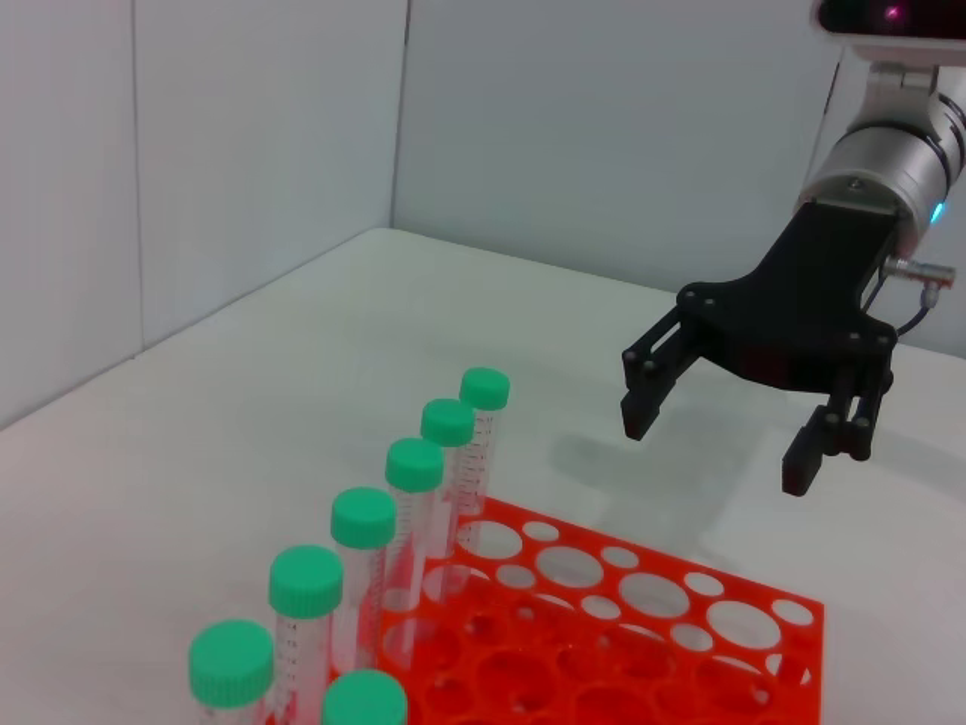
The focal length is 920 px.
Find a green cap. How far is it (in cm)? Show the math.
Pixel: (230, 657)
Endpoints: (189, 665), (272, 665)
Span in the image = 272 − 189 = 83 px
Physical span ≈ 1.9 cm
Distance from the camera = focal length × physical span / span in the image = 920 × 1.9 / 83 = 21.1 cm
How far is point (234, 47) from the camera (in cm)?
60.8
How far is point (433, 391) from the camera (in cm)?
61.1
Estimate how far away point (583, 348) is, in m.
0.71
